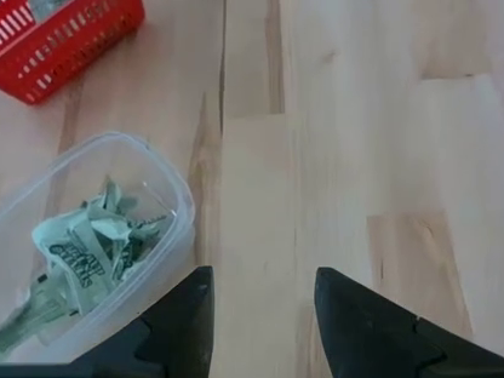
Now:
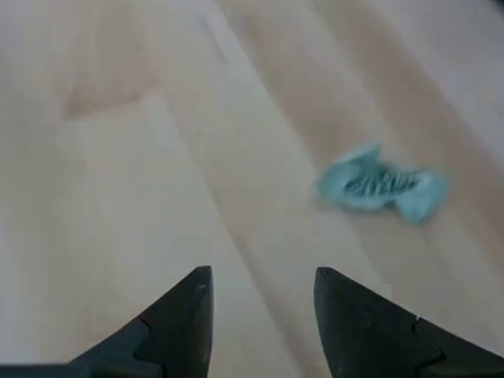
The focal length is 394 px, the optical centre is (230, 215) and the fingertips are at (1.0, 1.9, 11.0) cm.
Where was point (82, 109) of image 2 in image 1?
[430, 75]
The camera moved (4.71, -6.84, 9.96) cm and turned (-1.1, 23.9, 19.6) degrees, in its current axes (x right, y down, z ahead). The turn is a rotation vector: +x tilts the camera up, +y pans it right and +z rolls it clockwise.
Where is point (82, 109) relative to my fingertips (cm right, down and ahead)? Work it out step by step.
Same point in image 1: (430, 75)
Lens distortion: small
Corrected for the turn = (430, 75) rotated by (1.1, -23.9, -19.6) degrees = (201, 51)
Parallax in x = 201 - 82 = 119 px
Pixels from centre = 201 - 230 = -29 px
Depth = (focal length · move right - pixels from centre · move ahead) / parallax = (394 · 4.71 - (-29) · 9.96) / 119 = (1855.74 - (-288.84)) / 119 = 2144.58 / 119 = 18.0 cm
Right of the camera = (x - centre x) · depth / focal length = (82 - 230) · 18.0 / 394 = -6.8 cm
Down from the camera = (y - centre y) · depth / focal length = (109 - 215) · 18.0 / 394 = -4.8 cm
Offset = (right, down, depth) - fingertips = (-6.8, -4.8, 18.0) - (1.0, 1.9, 11.0) = (-7.8, -6.7, 7.0) cm
Between the fingers? no
